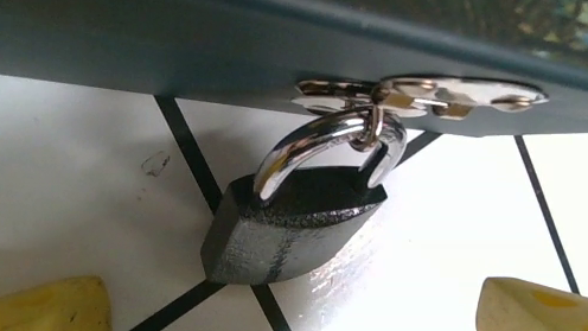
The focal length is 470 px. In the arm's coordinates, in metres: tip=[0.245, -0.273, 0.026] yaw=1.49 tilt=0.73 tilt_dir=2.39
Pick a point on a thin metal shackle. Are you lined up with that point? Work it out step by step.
Thin metal shackle: pixel (337, 128)
Where the gripper would land if lowered vertically: (269, 287)
Offset right in the image ≈ -0.004 m
Offset up in the image ≈ 0.033 m
Image right, in the arm's axes = (cos(yaw), sin(yaw)) = (cos(1.49), sin(1.49)) = (0.081, 0.997)
Image up, in the arm's axes = (-sin(yaw), cos(yaw)) = (-0.997, 0.081)
Move = offset right × image right + offset up × image up = -0.004 × (0.081, 0.997) + 0.033 × (-0.997, 0.081) = (-0.033, -0.001) m
Goal = tip + move = (0.245, -0.273) + (-0.033, -0.001) = (0.212, -0.274) m
Length of the move = √((-0.033)² + (-0.001)²) = 0.033 m
Lined up (within 0.02 m)? 0.033 ≥ 0.02, so no
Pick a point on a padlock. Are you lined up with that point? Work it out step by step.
Padlock: pixel (283, 221)
Where the gripper would land if lowered vertically: (269, 287)
Offset right in the image ≈ -0.006 m (measured in the arm's xy plane; from this camera angle, the point appears right of the landing spot)
Offset up in the image ≈ 0.017 m
Image right, in the arm's axes = (cos(yaw), sin(yaw)) = (cos(1.49), sin(1.49)) = (0.081, 0.997)
Image up, in the arm's axes = (-sin(yaw), cos(yaw)) = (-0.997, 0.081)
Move = offset right × image right + offset up × image up = -0.006 × (0.081, 0.997) + 0.017 × (-0.997, 0.081) = (-0.017, -0.005) m
Goal = tip + move = (0.245, -0.273) + (-0.017, -0.005) = (0.228, -0.278) m
Length of the move = √((-0.017)² + (-0.005)²) = 0.018 m
Lined up (within 0.02 m)? 0.018 < 0.02, so yes
